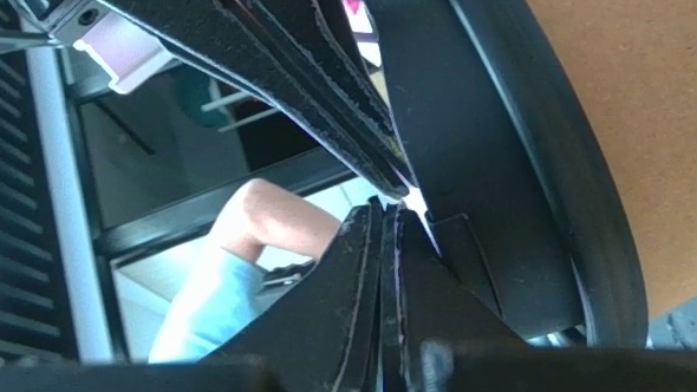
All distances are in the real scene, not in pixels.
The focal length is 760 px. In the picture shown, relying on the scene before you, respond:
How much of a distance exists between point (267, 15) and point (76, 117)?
492.1cm

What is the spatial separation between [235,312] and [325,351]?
121.7 centimetres

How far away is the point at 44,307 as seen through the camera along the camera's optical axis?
13.786 feet

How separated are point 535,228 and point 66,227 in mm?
4735

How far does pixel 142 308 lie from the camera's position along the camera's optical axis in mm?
4629

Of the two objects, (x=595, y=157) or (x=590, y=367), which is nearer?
(x=590, y=367)

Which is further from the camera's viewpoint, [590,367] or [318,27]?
[318,27]

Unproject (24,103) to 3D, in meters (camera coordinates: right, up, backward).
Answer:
(-1.971, 0.574, -4.705)

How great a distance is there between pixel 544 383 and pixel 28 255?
14.973ft

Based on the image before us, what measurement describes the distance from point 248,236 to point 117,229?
11.314 feet

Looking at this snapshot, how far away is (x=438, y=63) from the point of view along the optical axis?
0.114 meters

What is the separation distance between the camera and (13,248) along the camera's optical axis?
4.119 m

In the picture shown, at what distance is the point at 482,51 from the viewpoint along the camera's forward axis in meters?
0.108

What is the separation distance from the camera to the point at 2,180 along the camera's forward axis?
4.263 m

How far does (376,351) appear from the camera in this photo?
0.270 feet

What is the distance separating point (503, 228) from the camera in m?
0.112

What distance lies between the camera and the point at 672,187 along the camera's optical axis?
0.362ft

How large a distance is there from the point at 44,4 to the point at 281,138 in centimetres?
513.6

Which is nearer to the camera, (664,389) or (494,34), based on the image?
(664,389)

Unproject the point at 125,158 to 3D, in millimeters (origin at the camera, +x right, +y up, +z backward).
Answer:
(-1413, 247, -4937)

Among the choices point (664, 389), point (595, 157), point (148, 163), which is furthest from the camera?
point (148, 163)

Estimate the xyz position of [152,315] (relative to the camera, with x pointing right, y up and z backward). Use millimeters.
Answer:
(-1142, -695, -4624)

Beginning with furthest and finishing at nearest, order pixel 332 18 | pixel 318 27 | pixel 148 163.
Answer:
pixel 148 163
pixel 332 18
pixel 318 27
